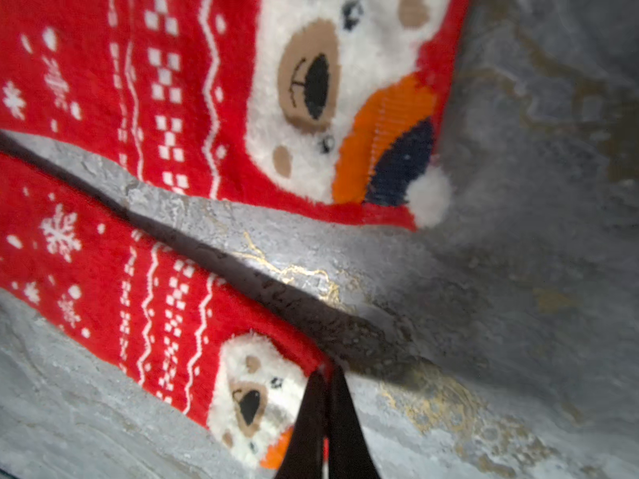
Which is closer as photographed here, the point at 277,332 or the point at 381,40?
the point at 381,40

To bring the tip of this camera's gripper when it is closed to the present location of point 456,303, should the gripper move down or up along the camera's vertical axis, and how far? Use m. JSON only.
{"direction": "up", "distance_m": 0.030}

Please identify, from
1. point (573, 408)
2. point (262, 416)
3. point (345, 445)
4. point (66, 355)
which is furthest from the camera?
point (66, 355)

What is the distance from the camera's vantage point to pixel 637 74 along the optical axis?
0.060 m

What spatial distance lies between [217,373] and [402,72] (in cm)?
12.6

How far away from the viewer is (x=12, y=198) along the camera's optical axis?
13.2 cm

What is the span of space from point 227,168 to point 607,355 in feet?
0.426

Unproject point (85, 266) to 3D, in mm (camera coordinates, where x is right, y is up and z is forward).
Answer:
(-106, -11, 126)

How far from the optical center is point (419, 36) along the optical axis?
2.53 inches

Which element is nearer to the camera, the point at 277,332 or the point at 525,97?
the point at 525,97

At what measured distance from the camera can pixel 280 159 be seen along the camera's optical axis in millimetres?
81

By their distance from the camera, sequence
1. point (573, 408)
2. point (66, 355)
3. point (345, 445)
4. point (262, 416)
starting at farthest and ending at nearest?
point (66, 355) → point (262, 416) → point (573, 408) → point (345, 445)

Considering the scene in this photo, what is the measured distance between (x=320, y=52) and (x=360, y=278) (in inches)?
2.58

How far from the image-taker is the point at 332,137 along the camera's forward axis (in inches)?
2.93

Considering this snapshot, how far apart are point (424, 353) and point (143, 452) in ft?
0.584

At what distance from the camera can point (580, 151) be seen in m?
0.067

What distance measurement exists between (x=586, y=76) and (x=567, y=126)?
0.011m

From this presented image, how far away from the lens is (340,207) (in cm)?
8.1

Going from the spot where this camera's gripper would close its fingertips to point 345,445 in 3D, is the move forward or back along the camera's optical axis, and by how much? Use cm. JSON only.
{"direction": "back", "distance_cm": 3.2}

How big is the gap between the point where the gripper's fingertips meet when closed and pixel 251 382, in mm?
35

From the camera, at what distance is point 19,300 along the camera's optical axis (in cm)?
16.4

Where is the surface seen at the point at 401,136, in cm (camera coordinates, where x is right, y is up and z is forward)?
(2.1, 2.5, 6.8)

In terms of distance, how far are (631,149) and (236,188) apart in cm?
11.1

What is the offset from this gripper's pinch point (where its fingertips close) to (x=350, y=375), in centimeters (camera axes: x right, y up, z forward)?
(0.7, 0.0, 1.0)

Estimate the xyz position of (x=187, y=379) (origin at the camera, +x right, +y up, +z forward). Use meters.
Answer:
(-0.061, -0.061, 0.129)

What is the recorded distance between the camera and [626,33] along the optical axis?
0.058 meters
